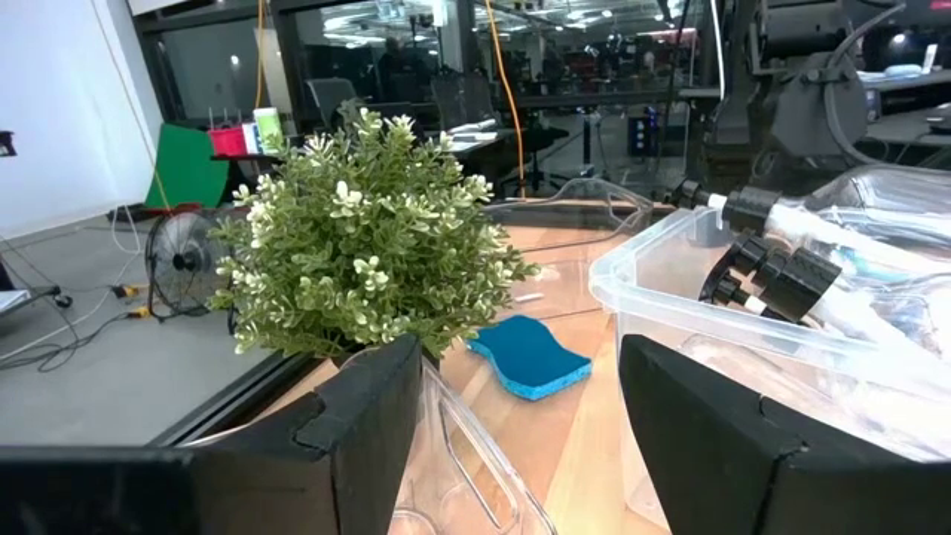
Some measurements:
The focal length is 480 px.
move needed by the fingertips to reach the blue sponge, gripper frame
Right by 0.039m, down by 0.159m, forward by 0.256m.
